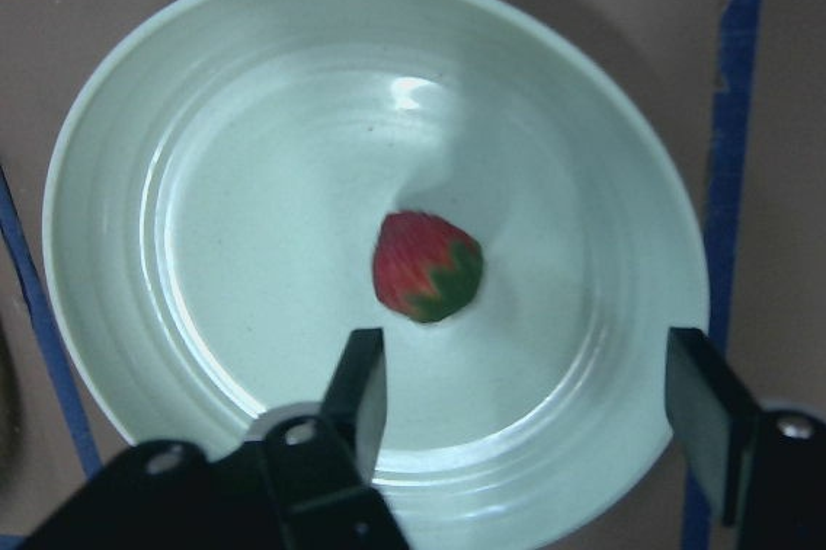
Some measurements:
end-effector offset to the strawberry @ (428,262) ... 26 mm left / 12 mm up / 39 mm forward
